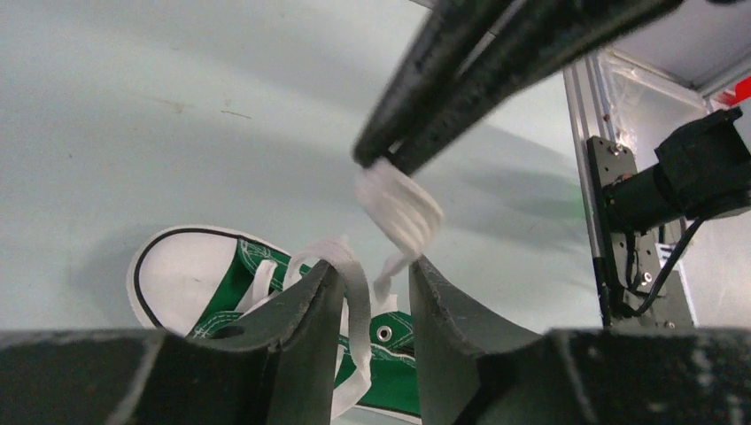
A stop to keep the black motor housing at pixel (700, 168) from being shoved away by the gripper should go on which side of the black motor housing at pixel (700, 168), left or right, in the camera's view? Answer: right
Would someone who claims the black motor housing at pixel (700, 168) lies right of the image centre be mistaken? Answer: no
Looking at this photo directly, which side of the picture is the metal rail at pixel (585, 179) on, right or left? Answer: right
